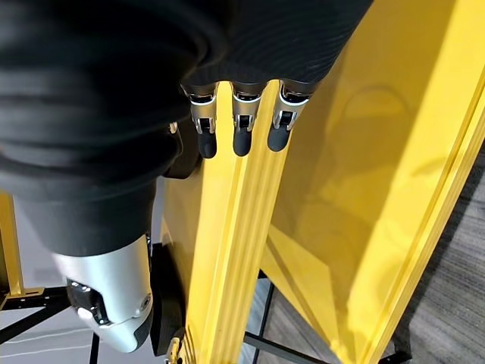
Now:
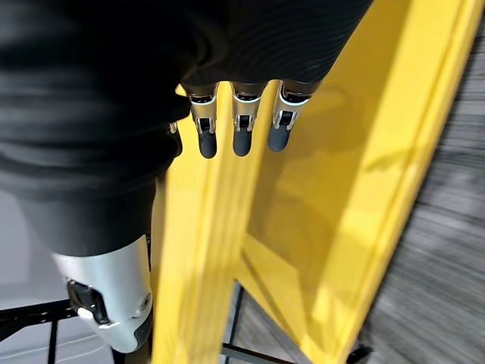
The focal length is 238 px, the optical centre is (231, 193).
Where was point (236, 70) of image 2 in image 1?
on the gripper
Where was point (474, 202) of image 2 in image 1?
out of view
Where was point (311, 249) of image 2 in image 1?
[345, 247]
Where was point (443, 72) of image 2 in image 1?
out of view
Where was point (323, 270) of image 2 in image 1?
[358, 268]
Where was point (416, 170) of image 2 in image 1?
[463, 163]
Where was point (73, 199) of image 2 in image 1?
on the gripper
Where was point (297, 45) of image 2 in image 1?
on the gripper
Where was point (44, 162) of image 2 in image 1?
on the gripper
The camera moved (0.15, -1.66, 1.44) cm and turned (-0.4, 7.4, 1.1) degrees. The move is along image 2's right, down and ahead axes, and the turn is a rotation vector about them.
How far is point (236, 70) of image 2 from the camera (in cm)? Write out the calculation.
Match in image 1: it moves with the camera, so can't triangulate
Depth ≈ 7.7 cm
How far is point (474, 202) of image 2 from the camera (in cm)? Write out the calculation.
Match in image 1: out of view, so can't triangulate
Depth ≈ 41.2 cm
